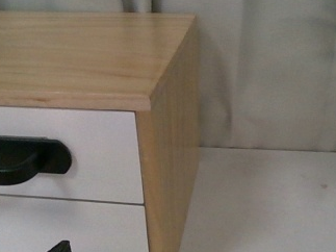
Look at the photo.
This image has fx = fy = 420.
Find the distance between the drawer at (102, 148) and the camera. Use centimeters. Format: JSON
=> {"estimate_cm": 30.7}
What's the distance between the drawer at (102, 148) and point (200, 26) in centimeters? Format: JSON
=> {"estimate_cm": 28.8}
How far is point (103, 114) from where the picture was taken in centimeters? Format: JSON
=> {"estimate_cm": 29.4}
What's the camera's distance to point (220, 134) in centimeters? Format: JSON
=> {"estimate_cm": 62.1}
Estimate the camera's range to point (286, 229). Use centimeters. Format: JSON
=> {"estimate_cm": 46.4}
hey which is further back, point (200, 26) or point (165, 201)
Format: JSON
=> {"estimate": "point (200, 26)"}
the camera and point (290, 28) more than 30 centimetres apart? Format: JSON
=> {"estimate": true}
